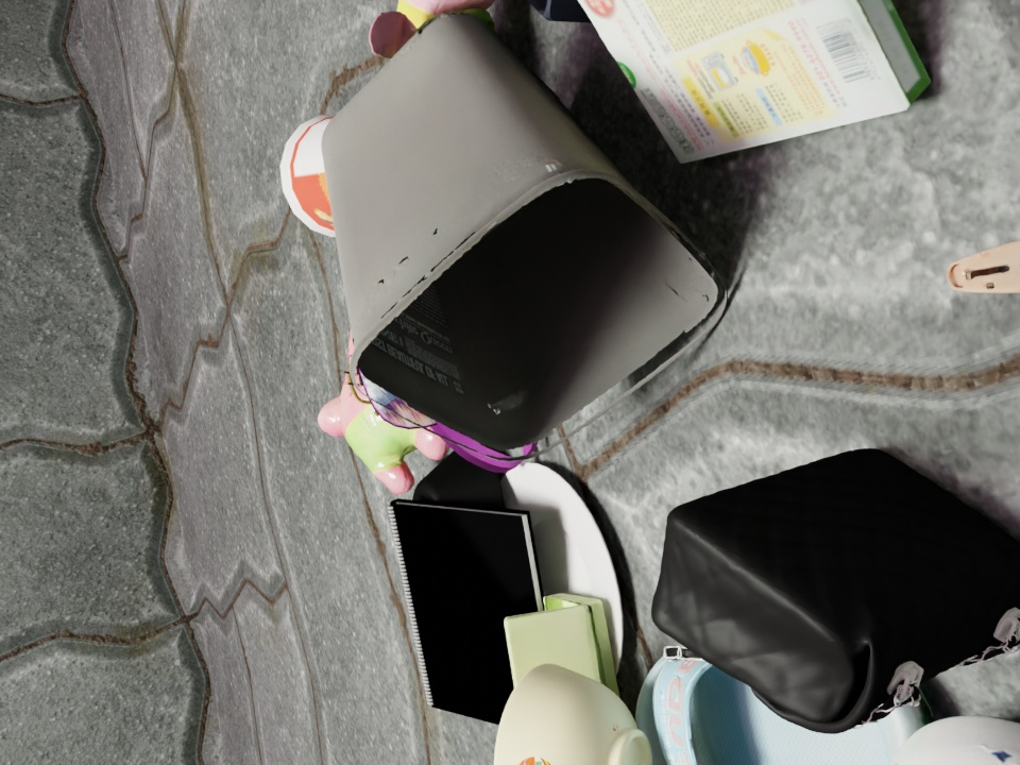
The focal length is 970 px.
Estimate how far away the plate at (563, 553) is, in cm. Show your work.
Opposite edges: (551, 467), (618, 668)
Physical span ~ 18.2 cm
Span in pixels = sqrt((618 - 551)**2 + (668 - 467)**2) = 212 px
Distance from the camera = focal length * physical span / span in pixels = 970 * 18.2 / 212 = 83.3 cm
